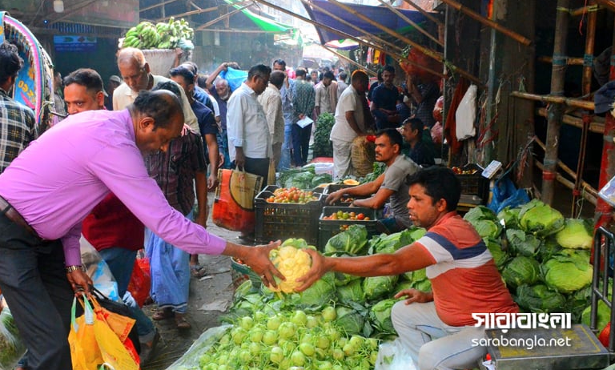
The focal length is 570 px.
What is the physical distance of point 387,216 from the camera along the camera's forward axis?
5728 millimetres

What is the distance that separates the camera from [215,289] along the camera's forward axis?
5.62 metres

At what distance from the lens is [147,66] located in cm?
498

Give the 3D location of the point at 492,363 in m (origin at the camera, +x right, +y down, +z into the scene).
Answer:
(0.85, 0.82, 2.62)

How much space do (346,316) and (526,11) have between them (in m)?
3.70

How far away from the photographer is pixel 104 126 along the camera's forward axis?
275cm

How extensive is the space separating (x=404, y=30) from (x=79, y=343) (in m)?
7.95

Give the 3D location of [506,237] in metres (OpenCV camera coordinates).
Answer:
(1.44, 0.38, 4.14)

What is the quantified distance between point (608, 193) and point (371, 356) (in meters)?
1.59

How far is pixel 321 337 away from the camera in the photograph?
3189mm

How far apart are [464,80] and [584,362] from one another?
4.94 m

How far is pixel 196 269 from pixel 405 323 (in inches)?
126

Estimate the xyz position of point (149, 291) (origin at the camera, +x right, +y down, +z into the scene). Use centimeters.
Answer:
(-137, 93, 496)

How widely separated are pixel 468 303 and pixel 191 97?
3.92m

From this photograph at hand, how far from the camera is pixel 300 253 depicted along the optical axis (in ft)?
10.5

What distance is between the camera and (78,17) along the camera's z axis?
35.8 ft

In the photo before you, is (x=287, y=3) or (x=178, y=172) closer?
(x=178, y=172)

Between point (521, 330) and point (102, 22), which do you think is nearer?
point (521, 330)

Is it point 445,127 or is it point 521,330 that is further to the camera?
point 445,127

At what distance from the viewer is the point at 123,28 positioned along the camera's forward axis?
13311mm

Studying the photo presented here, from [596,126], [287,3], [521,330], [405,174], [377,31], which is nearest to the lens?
[521,330]

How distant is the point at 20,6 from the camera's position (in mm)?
9166

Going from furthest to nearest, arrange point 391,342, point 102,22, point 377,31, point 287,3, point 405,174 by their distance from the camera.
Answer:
point 287,3 → point 102,22 → point 377,31 → point 405,174 → point 391,342
